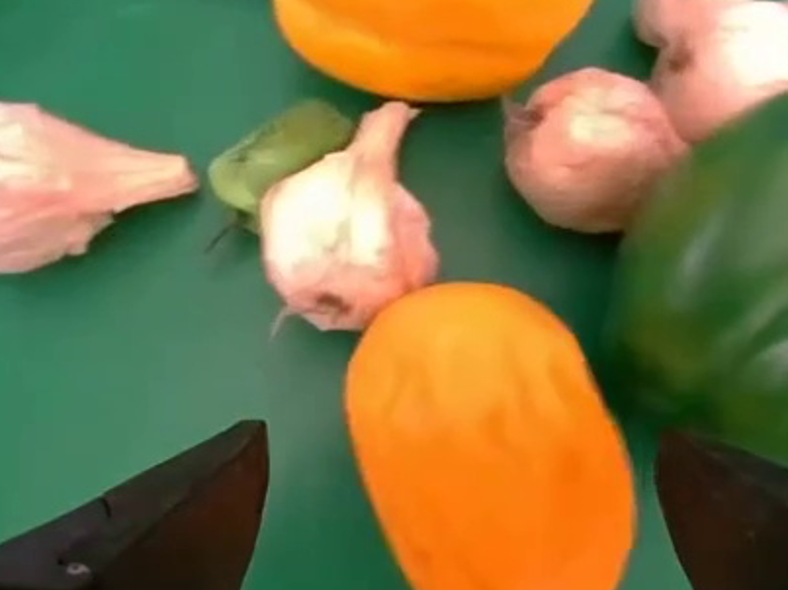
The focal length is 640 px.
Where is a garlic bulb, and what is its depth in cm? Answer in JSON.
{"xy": [16, 182], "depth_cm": 15.0}
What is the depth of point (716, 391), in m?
0.121
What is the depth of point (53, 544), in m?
0.064
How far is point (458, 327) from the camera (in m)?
0.124
